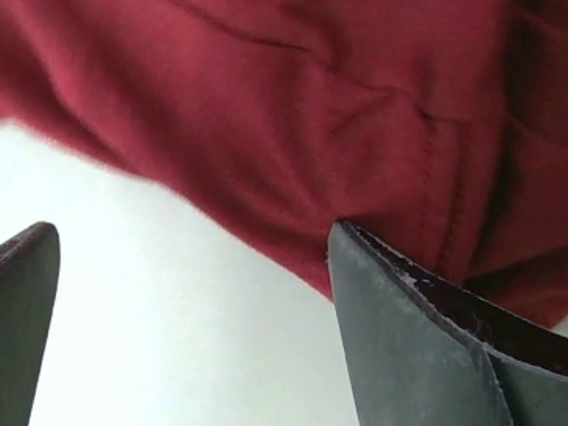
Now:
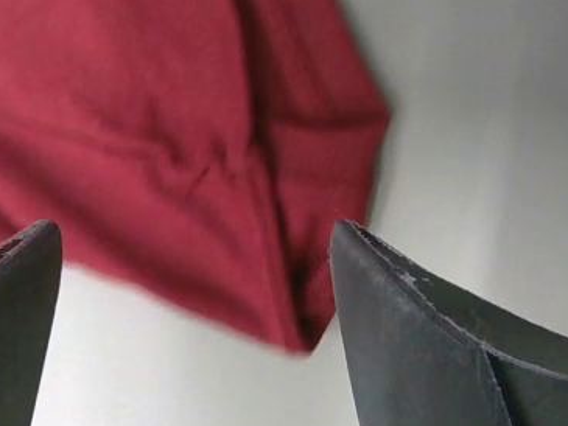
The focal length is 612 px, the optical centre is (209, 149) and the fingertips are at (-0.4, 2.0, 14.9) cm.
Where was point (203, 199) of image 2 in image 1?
[367, 134]
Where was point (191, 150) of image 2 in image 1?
[372, 63]
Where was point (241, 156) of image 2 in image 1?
[461, 96]
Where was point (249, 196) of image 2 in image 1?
[454, 157]
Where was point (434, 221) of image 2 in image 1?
out of view
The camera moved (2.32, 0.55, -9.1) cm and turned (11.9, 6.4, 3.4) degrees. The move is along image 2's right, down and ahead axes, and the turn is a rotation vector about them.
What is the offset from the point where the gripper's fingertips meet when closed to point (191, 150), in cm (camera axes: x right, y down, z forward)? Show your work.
Same point in image 1: (372, 63)
Lens distortion: small
With the camera's turn undone = (372, 63) rotated by (-11.9, -6.4, -3.4) degrees = (298, 184)
Shift in x = 298 - 191 = 107 px
Pixels from centre = 298 - 209 = 89 px
Depth = (focal length * move right - pixels from centre * move ahead) / shift = (612 * 2.32 - 89 * (-9.1)) / 107 = (1419.84 - (-809.9)) / 107 = 2229.74 / 107 = 20.8 cm
Right of the camera = (x - centre x) * depth / focal length = (191 - 209) * 20.8 / 612 = -0.6 cm
Down from the camera = (y - centre y) * depth / focal length = (150 - 149) * 20.8 / 612 = 0.0 cm
From the fingertips = (right, down, depth) - fingertips = (-0.6, 0.0, 20.8) - (-0.4, 2.0, 14.9) = (-0.2, -2.0, 5.9) cm
Between the fingers? no
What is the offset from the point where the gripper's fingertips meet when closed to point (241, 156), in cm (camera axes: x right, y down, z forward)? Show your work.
Same point in image 1: (461, 96)
Lens distortion: small
With the camera's turn undone = (461, 96) rotated by (-11.9, -6.4, -3.4) degrees = (385, 211)
Shift in x = 385 - 241 = 144 px
Pixels from centre = 385 - 209 = 176 px
Depth = (focal length * move right - pixels from centre * move ahead) / shift = (612 * 2.32 - 176 * (-9.1)) / 144 = (1419.84 - (-1601.6)) / 144 = 3021.44 / 144 = 21.0 cm
Right of the camera = (x - centre x) * depth / focal length = (241 - 209) * 21.0 / 612 = 1.1 cm
Down from the camera = (y - centre y) * depth / focal length = (156 - 149) * 21.0 / 612 = 0.2 cm
From the fingertips = (right, down, depth) - fingertips = (1.1, 0.2, 21.0) - (-0.4, 2.0, 14.9) = (1.5, -1.8, 6.1) cm
Between the fingers? no
